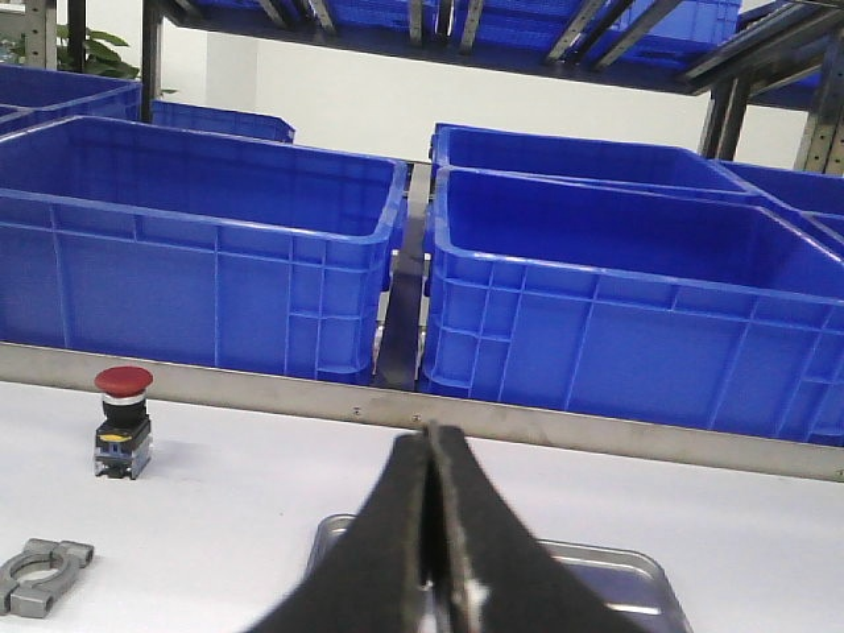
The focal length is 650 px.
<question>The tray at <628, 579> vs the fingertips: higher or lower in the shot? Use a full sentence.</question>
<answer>The tray at <628, 579> is lower in the shot.</answer>
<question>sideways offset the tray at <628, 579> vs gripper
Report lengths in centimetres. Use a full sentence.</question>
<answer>The left/right gap between the gripper fingers and the tray at <628, 579> measures 13.5 centimetres right.</answer>
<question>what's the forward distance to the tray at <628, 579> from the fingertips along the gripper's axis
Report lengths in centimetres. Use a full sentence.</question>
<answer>The gripper's remaining advance to be level with the tray at <628, 579> is 24.7 centimetres.</answer>
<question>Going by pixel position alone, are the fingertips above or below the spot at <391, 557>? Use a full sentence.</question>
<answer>The fingertips appear above the spot at <391, 557> in the shot.</answer>
